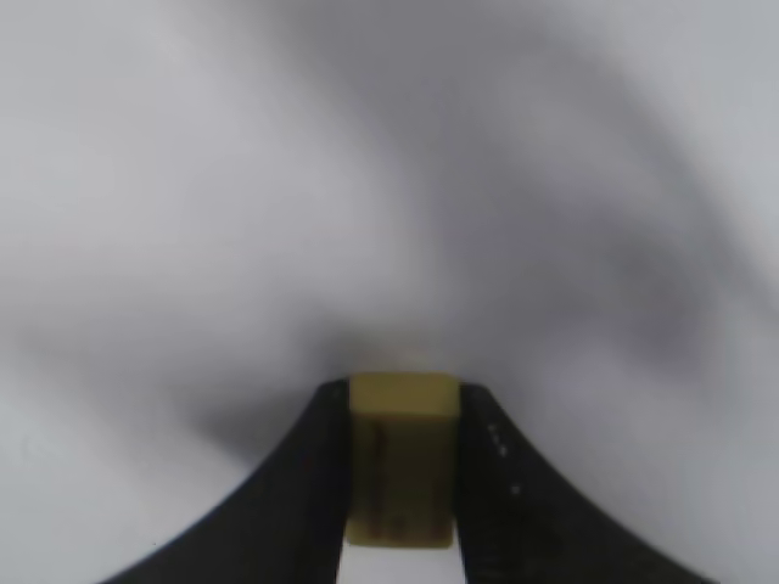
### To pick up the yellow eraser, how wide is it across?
19 mm

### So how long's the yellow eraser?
34 mm

